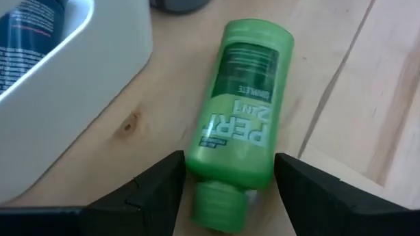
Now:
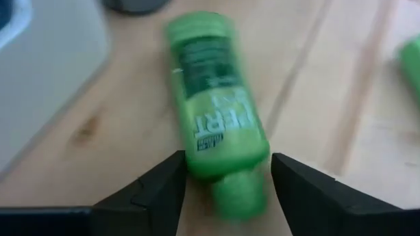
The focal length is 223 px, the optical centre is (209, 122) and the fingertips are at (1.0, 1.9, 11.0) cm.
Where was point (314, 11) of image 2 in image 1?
[357, 14]
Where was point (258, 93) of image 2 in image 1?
[298, 94]
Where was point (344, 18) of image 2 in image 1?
[389, 21]
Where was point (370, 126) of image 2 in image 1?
[416, 136]
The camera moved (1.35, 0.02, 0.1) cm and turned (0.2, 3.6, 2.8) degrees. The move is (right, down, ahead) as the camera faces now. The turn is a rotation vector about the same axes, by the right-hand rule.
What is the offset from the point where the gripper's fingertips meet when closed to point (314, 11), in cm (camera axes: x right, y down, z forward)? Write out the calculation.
Match in image 1: (357, 14)
Lens distortion: small, but the point shifts too little to triangulate reliably
Estimated depth ≈ 15.5 cm
Right of the camera = (x - centre x) × depth / focal length = (314 - 209) × 15.5 / 223 = 7.3 cm
Down from the camera = (y - centre y) × depth / focal length = (11 - 122) × 15.5 / 223 = -7.7 cm
From the fingertips = (right, down, depth) - fingertips = (7.3, -7.7, 15.5) - (1.0, 1.9, 11.0) = (6.3, -9.6, 4.5) cm
If I closed now, would that point be between the fingertips? no
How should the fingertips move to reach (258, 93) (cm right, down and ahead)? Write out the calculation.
Match in image 1: (298, 94)
Lens distortion: small
Corrected for the turn = (298, 94) rotated by (-0.2, -3.6, -2.8) degrees = (281, 92)
Shift in x = 281 - 258 = 23 px
Pixels from centre = 281 - 209 = 72 px
Depth = (focal length × move right - pixels from centre × move ahead) / shift = (223 × 1.35 - 72 × 0.1) / 23 = (301.05 - 7.2) / 23 = 293.85 / 23 = 12.8 cm
Right of the camera = (x - centre x) × depth / focal length = (258 - 209) × 12.8 / 223 = 2.8 cm
Down from the camera = (y - centre y) × depth / focal length = (93 - 122) × 12.8 / 223 = -1.7 cm
From the fingertips = (right, down, depth) - fingertips = (2.8, -1.7, 12.8) - (1.0, 1.9, 11.0) = (1.8, -3.6, 1.8) cm
If I closed now, would that point be between the fingertips? no
